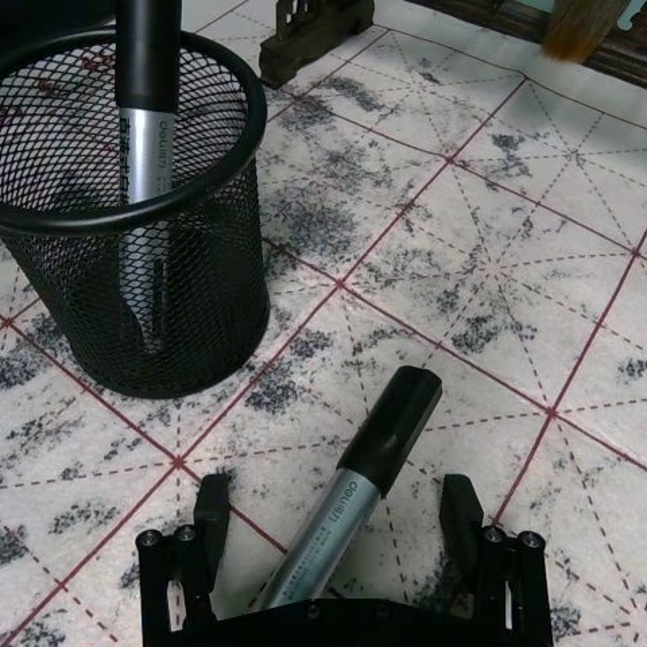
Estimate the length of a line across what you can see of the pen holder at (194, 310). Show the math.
Actual size ≈ 12.7 cm
Edge pixels: (31, 43), (261, 339)
Apparent size = sqrt((261 - 31)^2 + (339 - 43)^2) = 375 px
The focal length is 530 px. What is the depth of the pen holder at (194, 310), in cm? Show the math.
Distance from the camera = focal length * actual size / apparent size = 530 * 12.7 / 375 = 17.9 cm
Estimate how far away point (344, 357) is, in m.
0.215
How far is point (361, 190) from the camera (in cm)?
26.8
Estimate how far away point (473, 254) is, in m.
0.245
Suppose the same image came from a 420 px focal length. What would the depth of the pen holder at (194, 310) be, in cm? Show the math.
Distance from the camera = focal length * actual size / apparent size = 420 * 12.7 / 375 = 14.2 cm
